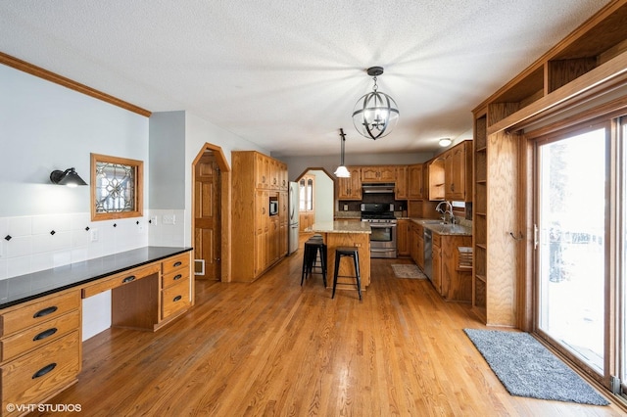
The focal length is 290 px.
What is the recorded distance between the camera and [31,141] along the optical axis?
240cm

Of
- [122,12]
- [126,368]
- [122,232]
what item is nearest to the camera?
[122,12]

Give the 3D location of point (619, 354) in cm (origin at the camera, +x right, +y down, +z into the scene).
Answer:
(213, 102, 201)

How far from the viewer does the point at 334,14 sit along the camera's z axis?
5.62ft

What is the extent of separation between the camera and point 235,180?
4879mm

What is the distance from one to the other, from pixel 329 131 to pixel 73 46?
11.1 ft

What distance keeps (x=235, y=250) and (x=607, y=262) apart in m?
4.43

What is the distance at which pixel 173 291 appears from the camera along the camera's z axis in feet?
10.7

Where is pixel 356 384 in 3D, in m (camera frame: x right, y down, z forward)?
(0.32, 1.33, 2.18)

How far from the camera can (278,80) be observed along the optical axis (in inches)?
107

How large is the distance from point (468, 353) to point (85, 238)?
12.5 feet

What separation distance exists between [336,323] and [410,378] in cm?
112

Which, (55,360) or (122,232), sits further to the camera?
(122,232)

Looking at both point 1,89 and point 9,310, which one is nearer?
point 9,310

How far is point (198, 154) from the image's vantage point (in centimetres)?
398

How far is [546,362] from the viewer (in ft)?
7.94

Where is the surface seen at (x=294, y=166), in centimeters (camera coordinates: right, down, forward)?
(-48, -106, 732)

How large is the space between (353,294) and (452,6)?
3548mm

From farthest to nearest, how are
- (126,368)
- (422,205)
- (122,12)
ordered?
(422,205)
(126,368)
(122,12)

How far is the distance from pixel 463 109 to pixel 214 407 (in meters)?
4.01

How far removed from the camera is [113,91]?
2.95 metres

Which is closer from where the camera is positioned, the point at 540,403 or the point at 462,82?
the point at 540,403

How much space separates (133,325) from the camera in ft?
10.2
